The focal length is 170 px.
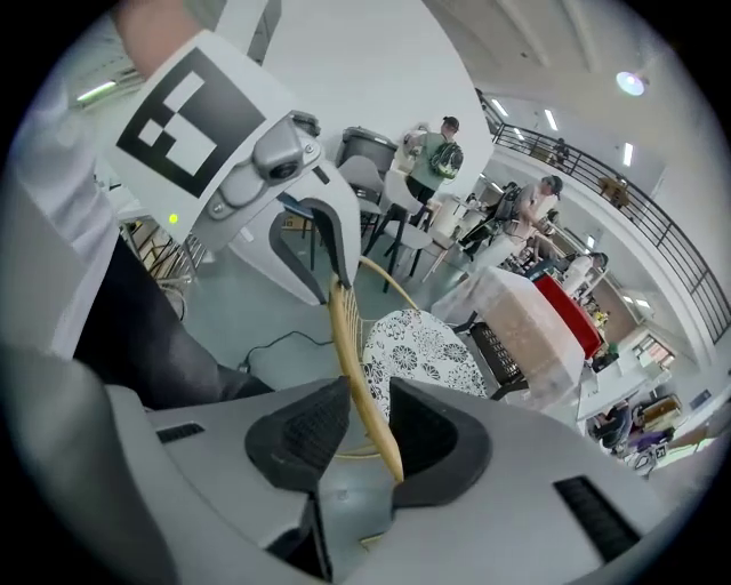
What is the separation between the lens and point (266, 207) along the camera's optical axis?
0.10m

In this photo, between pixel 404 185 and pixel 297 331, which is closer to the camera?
pixel 297 331

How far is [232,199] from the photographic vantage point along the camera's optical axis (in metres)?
0.07

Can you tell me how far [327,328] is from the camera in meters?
0.94

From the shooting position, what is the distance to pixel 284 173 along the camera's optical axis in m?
0.08

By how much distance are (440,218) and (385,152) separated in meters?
1.85

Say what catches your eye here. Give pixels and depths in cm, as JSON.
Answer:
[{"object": "desk", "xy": [521, 331], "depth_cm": 52.8}, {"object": "seat", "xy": [422, 347], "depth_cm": 49.2}]

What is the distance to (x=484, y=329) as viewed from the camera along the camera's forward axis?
0.88 metres

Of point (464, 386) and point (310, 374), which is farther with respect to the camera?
point (310, 374)

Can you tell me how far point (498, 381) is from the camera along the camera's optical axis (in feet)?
2.32

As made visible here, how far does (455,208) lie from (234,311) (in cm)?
329.4

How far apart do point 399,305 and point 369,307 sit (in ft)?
0.85

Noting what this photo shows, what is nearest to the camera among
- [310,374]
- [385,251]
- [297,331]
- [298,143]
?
[298,143]

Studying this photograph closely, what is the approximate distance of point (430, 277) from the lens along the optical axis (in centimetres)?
179.9

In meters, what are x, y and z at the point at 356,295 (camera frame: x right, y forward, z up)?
(-0.084, 1.236, -0.020)

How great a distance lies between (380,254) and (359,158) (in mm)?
951

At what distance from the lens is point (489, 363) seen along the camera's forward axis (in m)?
0.79

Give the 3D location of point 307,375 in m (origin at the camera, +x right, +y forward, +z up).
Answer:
(-0.285, 0.739, -0.389)
